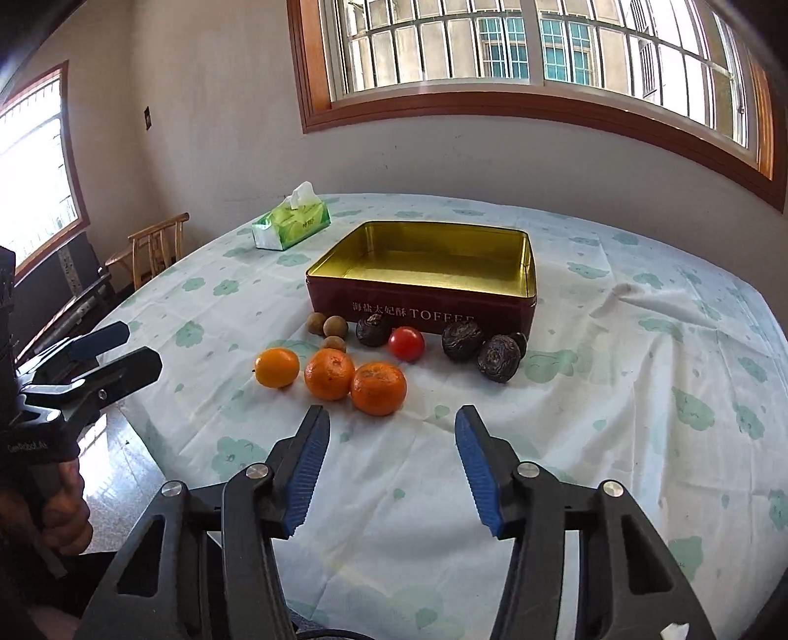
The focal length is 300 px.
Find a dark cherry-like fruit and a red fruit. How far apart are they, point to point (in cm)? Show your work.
Dark cherry-like fruit: at (499, 356), depth ≈ 23.2 cm
Red fruit: at (406, 343), depth ≈ 25.7 cm
Difference in the image plane ≈ 7.4 cm
Depth difference = 25.7 - 23.2 = 2.5 cm
Distance = √(difference in the image plane² + depth difference²) = √(7.4² + 2.5²) = 7.8 cm
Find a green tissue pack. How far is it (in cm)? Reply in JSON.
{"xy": [302, 214], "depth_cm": 52.3}
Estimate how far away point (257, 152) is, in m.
1.042
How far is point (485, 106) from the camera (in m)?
0.572
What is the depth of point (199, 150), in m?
1.225
